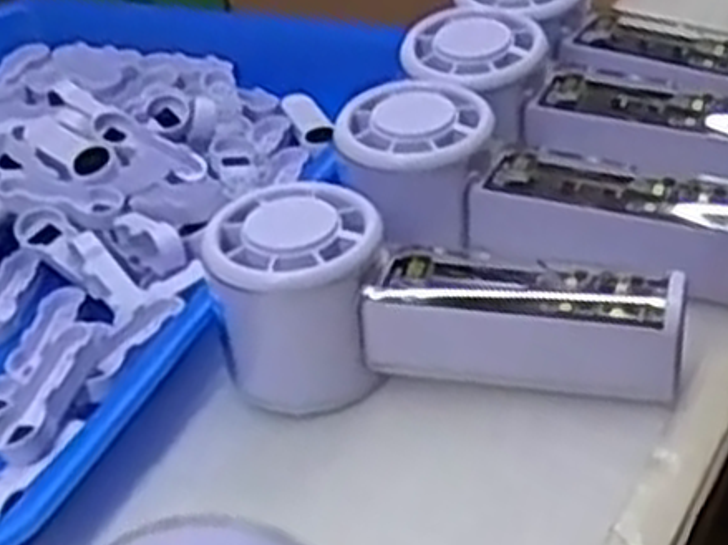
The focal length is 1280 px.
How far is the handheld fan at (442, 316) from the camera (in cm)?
40.7
